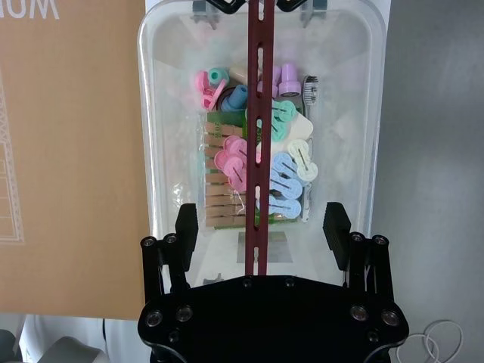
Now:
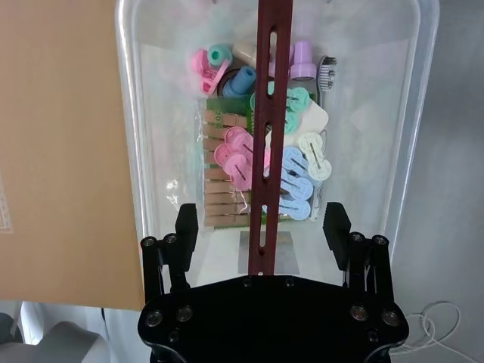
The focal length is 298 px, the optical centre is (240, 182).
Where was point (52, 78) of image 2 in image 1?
[70, 100]
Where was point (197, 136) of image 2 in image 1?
[199, 145]
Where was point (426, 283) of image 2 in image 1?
[425, 302]
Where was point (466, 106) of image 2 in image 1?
[446, 127]
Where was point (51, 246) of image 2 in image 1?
[59, 256]
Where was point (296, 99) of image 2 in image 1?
[284, 110]
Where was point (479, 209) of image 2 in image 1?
[469, 225]
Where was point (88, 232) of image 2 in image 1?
[95, 242]
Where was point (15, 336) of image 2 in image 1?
[16, 354]
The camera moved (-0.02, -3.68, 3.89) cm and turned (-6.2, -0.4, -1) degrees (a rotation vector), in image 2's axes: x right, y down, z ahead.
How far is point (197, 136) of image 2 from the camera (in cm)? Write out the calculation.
In image 1: (199, 145)
Lens distortion: small
Corrected for the turn = (199, 145) rotated by (6.2, 0.4, 1) degrees = (201, 111)
Shift in y = 111 − 136 = -25 px
Pixels from centre = 111 − 182 = -71 px
Depth = (focal length × move down − pixels from centre × move ahead) / shift = (298 × (-3.68) − (-71) × 3.89) / (-25) = (-1096.64 − (-276.19)) / (-25) = -820.45 / (-25) = 32.8 cm
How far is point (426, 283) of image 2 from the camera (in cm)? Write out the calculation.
In image 1: (425, 302)
Lens distortion: small
Corrected for the turn = (425, 302) rotated by (6.2, 0.4, 1) degrees = (419, 269)
Shift in y = 269 − 283 = -14 px
Pixels from centre = 269 − 182 = 87 px
Depth = (focal length × move down − pixels from centre × move ahead) / shift = (298 × (-3.68) − 87 × 3.89) / (-14) = (-1096.64 − 338.43) / (-14) = -1435.07 / (-14) = 102.5 cm
